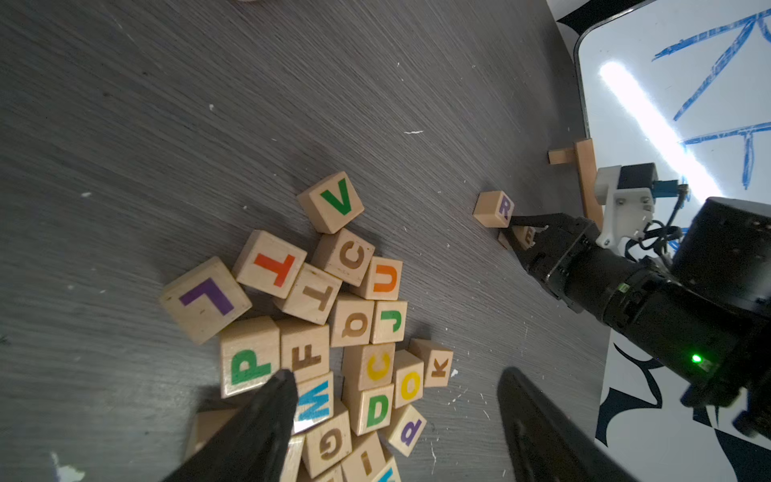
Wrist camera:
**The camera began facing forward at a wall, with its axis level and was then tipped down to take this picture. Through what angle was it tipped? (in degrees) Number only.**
54

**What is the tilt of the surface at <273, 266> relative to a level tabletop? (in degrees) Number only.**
1

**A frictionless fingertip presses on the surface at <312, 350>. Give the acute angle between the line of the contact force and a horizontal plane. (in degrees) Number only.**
88

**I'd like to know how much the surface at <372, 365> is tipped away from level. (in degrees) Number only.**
1

